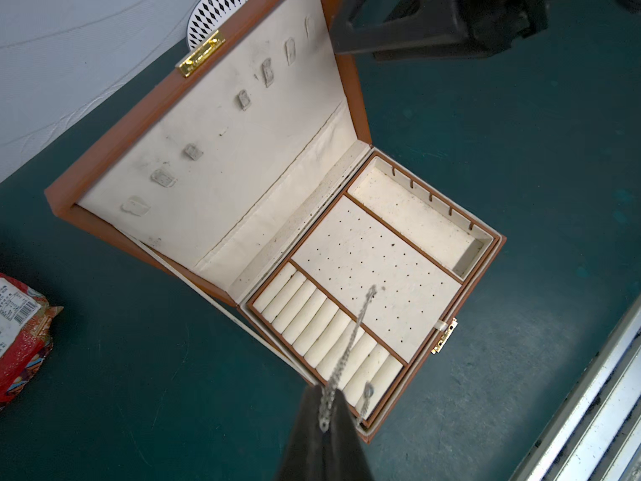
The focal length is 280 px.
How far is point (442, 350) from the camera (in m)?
0.313
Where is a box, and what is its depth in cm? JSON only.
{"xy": [238, 174], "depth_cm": 23.9}
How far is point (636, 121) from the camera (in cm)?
37.1
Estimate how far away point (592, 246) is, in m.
0.330
